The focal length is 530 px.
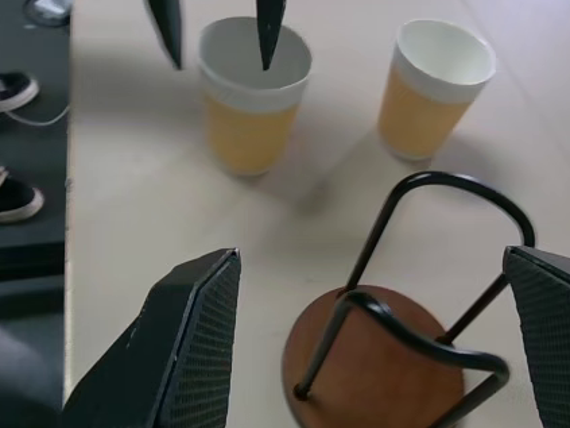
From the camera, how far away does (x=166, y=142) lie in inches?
15.19

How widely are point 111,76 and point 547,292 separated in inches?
15.48

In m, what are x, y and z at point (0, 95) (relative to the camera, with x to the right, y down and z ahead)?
(-0.702, -0.294, 1.347)

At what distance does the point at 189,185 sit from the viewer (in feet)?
1.206

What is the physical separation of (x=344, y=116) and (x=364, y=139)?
27mm

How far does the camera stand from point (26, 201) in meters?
1.196

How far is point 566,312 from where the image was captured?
0.077m

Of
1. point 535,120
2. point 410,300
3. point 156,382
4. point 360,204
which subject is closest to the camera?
point 156,382

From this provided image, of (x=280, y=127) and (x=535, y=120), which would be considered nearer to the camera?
(x=280, y=127)

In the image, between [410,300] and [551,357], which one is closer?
[551,357]

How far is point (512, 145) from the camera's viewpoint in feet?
1.454

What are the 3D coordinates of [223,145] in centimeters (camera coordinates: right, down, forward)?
(-4.0, -4.5, 35.4)

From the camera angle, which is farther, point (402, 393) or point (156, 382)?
point (402, 393)

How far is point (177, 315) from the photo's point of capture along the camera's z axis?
0.074 metres

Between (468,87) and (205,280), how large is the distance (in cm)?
31.2

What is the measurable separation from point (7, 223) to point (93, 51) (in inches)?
35.90

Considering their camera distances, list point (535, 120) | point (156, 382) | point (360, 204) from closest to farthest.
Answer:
point (156, 382) → point (360, 204) → point (535, 120)

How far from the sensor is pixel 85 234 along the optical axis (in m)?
0.332

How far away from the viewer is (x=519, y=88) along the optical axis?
1.611ft

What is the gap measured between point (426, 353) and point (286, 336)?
0.140 meters

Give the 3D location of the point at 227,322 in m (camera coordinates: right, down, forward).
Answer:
(-0.010, 0.019, 0.092)

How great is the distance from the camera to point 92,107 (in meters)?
0.393

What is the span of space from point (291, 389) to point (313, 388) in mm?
12
